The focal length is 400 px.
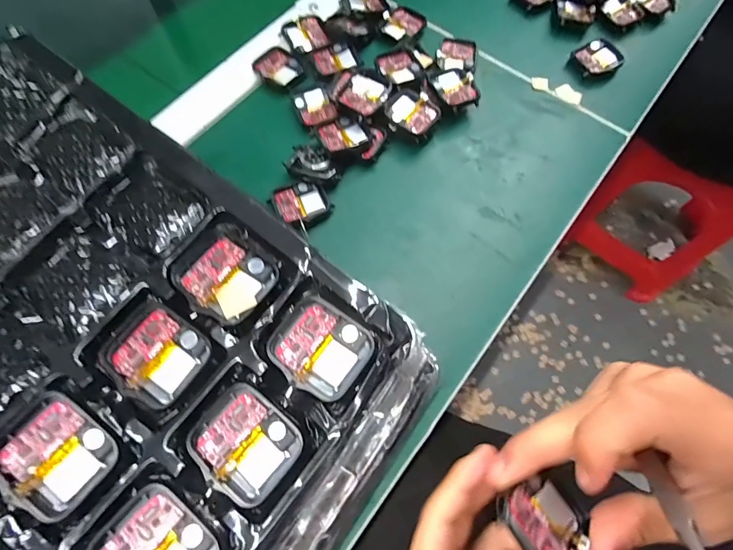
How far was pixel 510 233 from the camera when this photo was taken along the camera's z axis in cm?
32.5

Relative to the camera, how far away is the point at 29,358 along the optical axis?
0.186 metres

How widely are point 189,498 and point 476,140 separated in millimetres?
330

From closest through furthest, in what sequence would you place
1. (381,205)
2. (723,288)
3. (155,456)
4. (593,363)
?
(155,456)
(381,205)
(593,363)
(723,288)

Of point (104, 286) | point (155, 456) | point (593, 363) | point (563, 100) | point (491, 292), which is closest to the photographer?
point (155, 456)

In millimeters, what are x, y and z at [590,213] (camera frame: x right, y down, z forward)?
(557, -152, 999)

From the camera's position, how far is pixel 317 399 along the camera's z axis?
0.177 m

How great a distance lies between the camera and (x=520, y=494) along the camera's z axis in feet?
0.597

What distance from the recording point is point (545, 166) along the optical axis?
0.349 metres

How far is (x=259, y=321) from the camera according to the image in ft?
0.610

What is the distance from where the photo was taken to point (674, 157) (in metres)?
0.731

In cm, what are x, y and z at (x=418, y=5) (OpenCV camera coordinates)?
(5.5, -28.6, 42.9)

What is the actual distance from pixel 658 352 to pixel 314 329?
3.815ft

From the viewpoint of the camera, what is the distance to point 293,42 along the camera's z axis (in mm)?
383

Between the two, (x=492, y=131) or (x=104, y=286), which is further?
(x=492, y=131)

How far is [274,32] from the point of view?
38.9 centimetres

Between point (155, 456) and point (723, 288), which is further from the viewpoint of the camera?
point (723, 288)

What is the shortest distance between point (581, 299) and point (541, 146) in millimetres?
851

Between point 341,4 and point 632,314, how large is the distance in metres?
1.069

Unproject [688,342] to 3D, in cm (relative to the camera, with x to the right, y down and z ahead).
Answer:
(84.5, 17.8, 105.2)

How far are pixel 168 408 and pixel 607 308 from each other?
115.7 cm

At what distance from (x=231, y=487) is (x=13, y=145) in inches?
8.16
